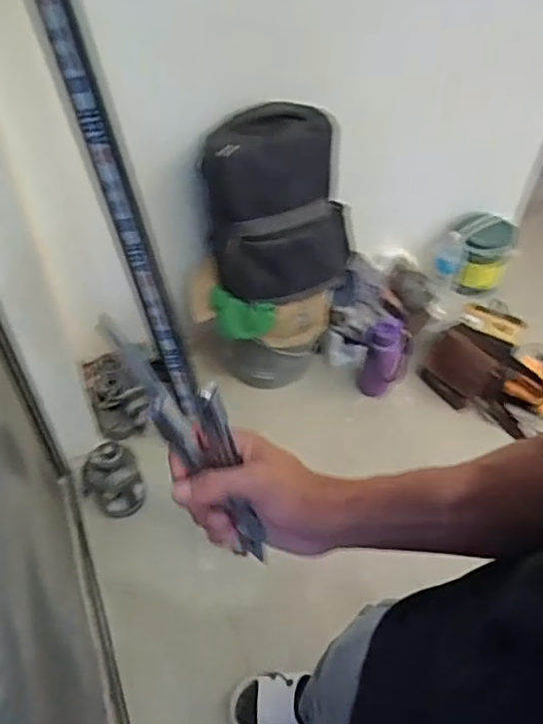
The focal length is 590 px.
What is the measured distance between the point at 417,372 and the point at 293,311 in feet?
1.686

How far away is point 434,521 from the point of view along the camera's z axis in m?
0.411

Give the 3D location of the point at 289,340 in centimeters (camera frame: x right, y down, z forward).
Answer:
(4.5, -5.6, 150.9)

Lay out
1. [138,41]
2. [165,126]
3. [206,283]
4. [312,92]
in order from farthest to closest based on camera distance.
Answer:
1. [206,283]
2. [165,126]
3. [312,92]
4. [138,41]

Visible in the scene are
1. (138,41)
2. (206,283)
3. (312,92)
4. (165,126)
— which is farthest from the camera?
(206,283)

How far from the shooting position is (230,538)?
438 mm

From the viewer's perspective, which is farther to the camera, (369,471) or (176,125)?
(369,471)

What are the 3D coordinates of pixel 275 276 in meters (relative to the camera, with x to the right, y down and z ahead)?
(0.009, -0.201, 1.391)

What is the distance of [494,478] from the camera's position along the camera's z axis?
0.420 meters

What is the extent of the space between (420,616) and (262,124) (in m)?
1.113

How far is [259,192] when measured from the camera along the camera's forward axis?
1.403 metres

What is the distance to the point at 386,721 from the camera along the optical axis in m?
0.335

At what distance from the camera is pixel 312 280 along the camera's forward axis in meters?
1.442

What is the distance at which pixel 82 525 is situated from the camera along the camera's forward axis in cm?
139.6

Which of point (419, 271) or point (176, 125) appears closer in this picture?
point (176, 125)

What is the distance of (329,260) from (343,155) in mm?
257

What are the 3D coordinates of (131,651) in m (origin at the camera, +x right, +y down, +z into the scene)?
(-0.298, 0.614, 1.251)

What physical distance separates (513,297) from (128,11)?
5.407ft

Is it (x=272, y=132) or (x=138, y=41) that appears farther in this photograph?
(x=272, y=132)

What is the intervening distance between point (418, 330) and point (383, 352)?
0.256m

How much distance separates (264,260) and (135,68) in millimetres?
474

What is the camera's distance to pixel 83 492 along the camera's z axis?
1438 mm

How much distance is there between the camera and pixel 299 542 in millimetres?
414
